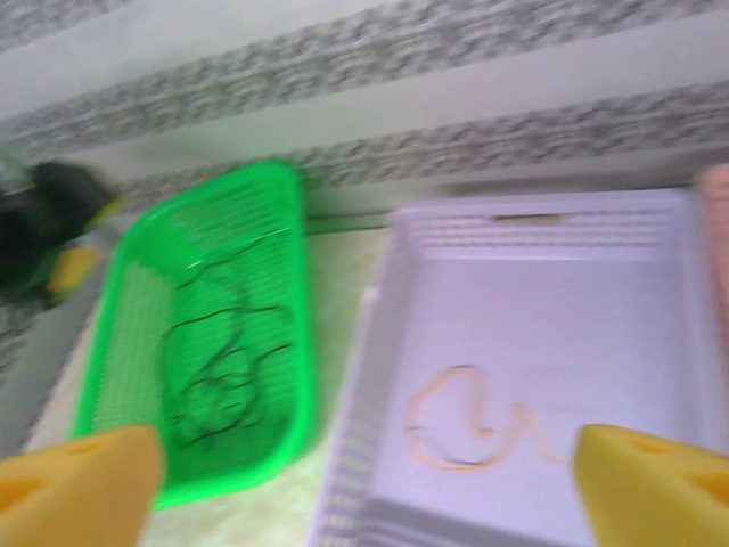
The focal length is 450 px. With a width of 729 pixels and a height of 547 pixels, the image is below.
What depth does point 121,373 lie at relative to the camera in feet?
1.640

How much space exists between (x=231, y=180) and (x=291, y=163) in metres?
0.080

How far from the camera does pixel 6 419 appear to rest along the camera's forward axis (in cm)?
62.7

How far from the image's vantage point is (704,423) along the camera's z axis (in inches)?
10.99

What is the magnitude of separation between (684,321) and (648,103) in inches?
7.78

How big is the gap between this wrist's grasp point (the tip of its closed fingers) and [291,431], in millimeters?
285

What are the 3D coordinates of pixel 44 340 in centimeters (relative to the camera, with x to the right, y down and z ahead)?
(-49.1, 9.5, 68.1)

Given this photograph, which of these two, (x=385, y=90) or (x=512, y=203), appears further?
(x=385, y=90)

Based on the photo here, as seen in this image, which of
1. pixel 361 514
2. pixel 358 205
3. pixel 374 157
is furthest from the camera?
pixel 358 205

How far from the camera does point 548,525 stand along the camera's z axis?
1.120 feet

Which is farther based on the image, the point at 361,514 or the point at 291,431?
the point at 361,514

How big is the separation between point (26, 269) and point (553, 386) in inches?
16.99

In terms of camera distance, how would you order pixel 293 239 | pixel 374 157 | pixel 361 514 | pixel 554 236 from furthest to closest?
pixel 374 157
pixel 293 239
pixel 554 236
pixel 361 514

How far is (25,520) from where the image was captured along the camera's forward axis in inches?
2.39

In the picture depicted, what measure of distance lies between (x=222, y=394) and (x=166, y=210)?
252 millimetres

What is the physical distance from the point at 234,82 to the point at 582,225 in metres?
0.369

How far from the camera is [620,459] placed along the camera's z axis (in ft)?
0.256

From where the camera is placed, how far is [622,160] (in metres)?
0.454

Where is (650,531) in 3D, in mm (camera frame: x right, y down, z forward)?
(46, 40, 71)

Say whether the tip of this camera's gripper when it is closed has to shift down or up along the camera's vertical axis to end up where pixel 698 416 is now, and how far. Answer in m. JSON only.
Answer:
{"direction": "down", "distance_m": 0.056}

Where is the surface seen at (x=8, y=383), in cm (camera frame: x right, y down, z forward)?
(-51.0, 15.0, 63.4)

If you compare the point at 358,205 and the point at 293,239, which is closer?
the point at 293,239

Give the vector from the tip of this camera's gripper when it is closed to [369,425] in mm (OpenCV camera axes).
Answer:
(4, 96, 306)

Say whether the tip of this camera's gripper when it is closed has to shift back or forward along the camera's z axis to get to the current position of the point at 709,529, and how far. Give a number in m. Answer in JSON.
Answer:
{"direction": "back", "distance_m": 0.034}

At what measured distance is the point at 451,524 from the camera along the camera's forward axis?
36.6cm

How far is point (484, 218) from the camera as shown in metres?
0.432

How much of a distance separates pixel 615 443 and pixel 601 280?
38.5cm
